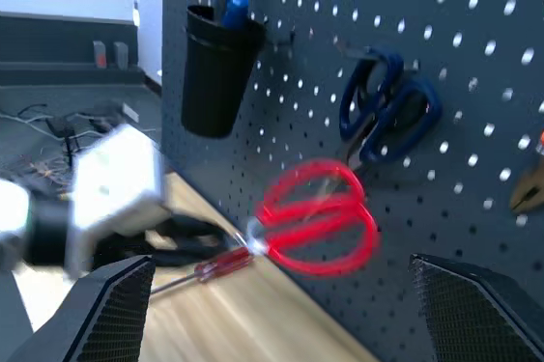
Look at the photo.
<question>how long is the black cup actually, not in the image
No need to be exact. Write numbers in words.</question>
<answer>ten centimetres</answer>
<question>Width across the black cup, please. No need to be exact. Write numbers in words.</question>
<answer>six centimetres</answer>
